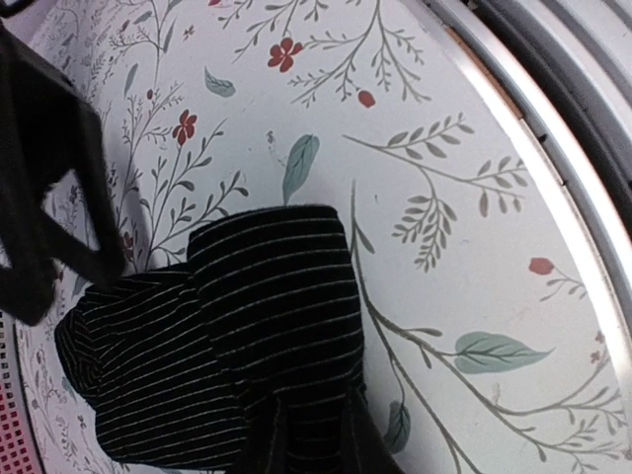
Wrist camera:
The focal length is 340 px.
The side of the gripper that the underwear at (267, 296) is on is the left.
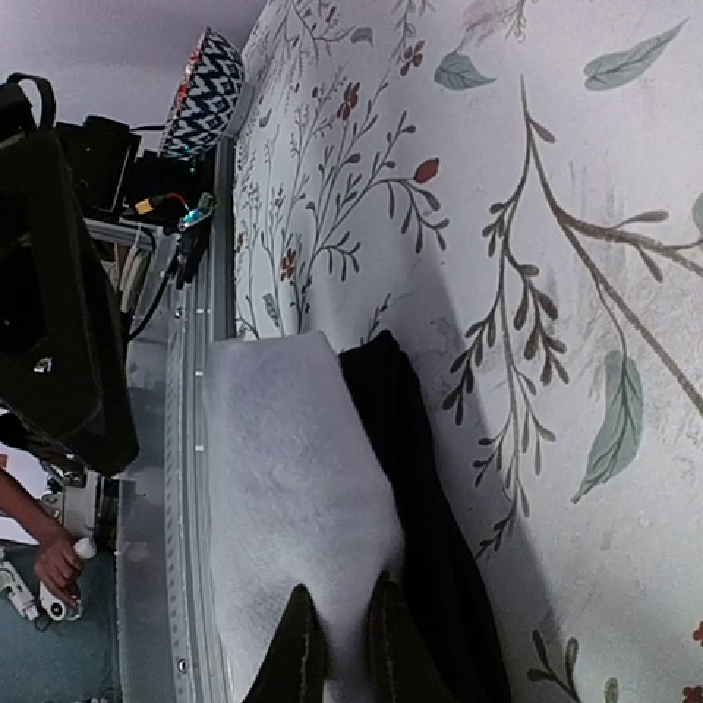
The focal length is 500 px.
The side of the gripper that the black waistband at (413, 484) is on is the right.
